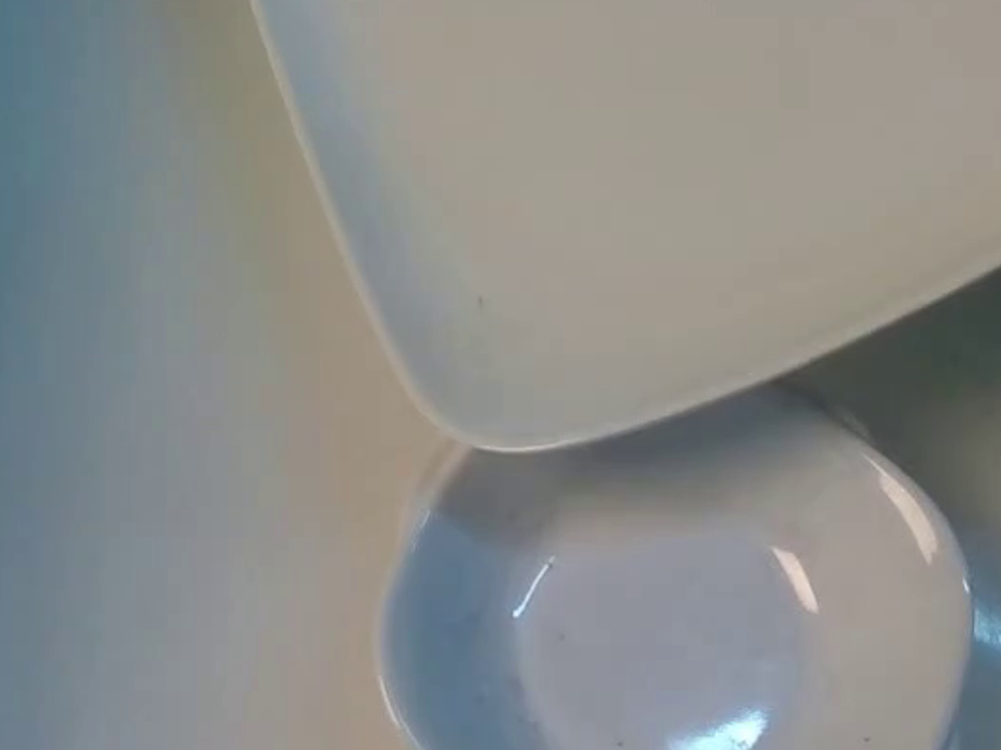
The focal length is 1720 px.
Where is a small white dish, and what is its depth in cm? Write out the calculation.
Pixel: (680, 620)
Endpoints: (383, 617), (971, 617)
Size in the image = 971 - 383 = 588 px
Real size ≈ 13.9 cm
Depth = focal length * real size / size in the image = 1720 * 13.9 / 588 = 40.7 cm
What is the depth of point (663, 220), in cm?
37.5
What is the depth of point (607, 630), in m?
0.423
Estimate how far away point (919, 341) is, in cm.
47.4
